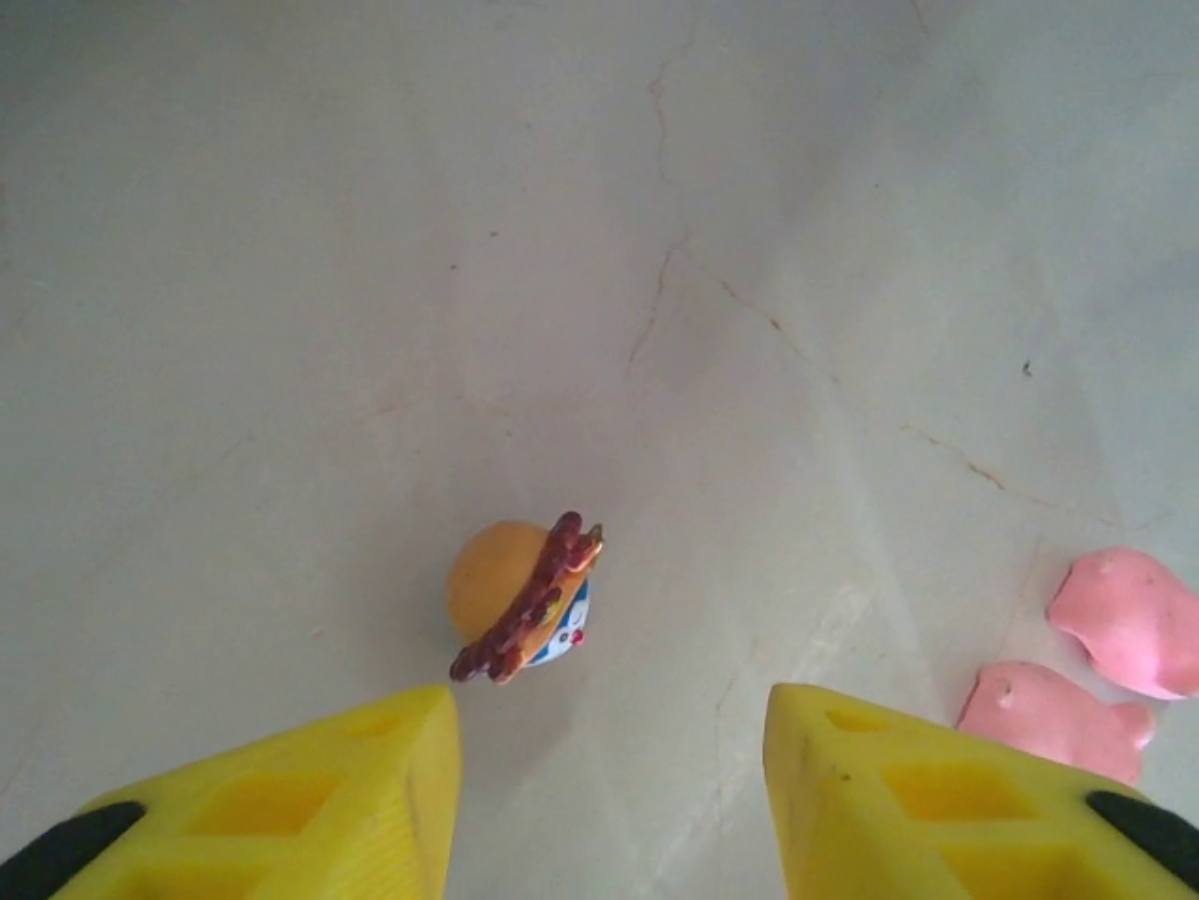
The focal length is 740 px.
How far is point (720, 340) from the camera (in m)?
0.199
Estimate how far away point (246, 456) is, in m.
0.164
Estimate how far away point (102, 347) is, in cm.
16.1
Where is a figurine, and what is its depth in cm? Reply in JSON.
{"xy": [518, 591], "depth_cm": 13.2}
